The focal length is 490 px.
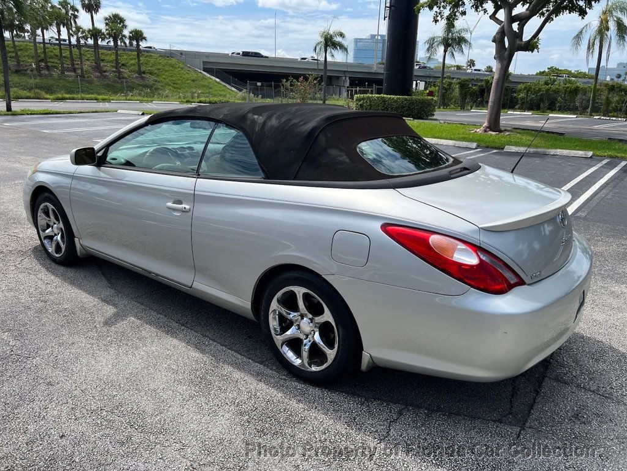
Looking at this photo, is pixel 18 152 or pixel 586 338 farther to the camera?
pixel 18 152

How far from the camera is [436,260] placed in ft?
7.38

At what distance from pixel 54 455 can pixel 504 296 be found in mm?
2167

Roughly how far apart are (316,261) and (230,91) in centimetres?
5797

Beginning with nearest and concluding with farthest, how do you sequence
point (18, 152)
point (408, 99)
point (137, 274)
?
point (137, 274) < point (18, 152) < point (408, 99)

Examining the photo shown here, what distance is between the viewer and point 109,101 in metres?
37.6

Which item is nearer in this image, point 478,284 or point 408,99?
point 478,284

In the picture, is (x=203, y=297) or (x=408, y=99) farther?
(x=408, y=99)

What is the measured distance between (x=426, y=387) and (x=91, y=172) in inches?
120

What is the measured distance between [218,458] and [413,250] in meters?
1.31

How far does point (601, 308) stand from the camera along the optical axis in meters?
3.78

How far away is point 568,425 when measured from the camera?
2.46 m

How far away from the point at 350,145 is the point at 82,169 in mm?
2437

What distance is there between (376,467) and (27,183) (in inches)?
161

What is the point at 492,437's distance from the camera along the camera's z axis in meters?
2.37

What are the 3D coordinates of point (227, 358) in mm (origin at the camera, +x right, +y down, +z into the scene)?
(-539, 771, 3066)

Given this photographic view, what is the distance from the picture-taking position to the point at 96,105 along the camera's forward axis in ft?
104

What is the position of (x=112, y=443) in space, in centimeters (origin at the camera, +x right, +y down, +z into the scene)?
(-95, 98, 233)

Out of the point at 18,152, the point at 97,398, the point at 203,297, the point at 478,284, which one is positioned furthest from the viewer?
the point at 18,152

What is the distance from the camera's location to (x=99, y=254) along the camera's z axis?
4.04 m

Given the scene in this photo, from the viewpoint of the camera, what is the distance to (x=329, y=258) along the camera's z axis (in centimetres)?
250

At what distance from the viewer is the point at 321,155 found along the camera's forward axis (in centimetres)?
284

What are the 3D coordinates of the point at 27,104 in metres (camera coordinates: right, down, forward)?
(-18.06, -8.30, 31.02)
